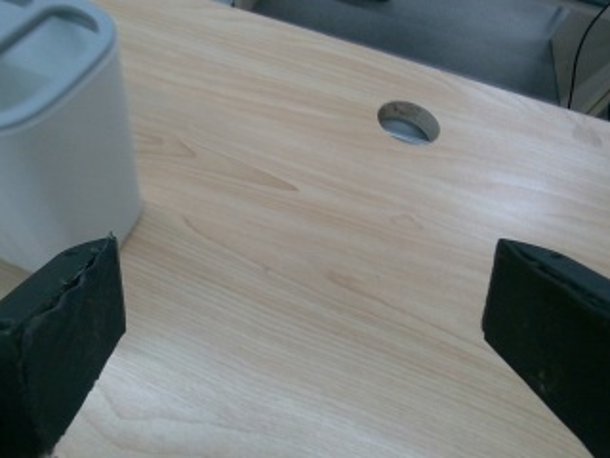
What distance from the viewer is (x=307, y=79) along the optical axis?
34.1 centimetres

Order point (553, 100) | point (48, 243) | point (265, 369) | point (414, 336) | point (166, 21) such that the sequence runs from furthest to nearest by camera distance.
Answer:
point (553, 100) → point (166, 21) → point (414, 336) → point (265, 369) → point (48, 243)

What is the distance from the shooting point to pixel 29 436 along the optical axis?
0.188 feet

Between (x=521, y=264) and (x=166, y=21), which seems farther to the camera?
(x=166, y=21)

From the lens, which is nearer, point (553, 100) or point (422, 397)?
point (422, 397)

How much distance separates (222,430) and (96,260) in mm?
134

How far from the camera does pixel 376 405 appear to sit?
204 millimetres

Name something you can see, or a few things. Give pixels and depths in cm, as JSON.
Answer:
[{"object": "holder", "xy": [6, 180], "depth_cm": 13.5}]

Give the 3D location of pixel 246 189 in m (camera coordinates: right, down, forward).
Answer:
(-0.038, -0.025, 0.263)

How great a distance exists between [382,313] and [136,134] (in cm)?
19.5

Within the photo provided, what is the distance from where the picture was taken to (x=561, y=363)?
0.08 meters

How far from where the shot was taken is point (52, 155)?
0.450 ft

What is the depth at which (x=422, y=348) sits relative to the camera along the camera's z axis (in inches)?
8.92

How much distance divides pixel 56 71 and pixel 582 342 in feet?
0.69

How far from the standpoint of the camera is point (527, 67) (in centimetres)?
156.7

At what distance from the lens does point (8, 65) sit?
183mm

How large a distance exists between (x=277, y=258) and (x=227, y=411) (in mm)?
86

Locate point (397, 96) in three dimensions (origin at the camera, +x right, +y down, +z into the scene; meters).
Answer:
(0.075, -0.109, 0.349)
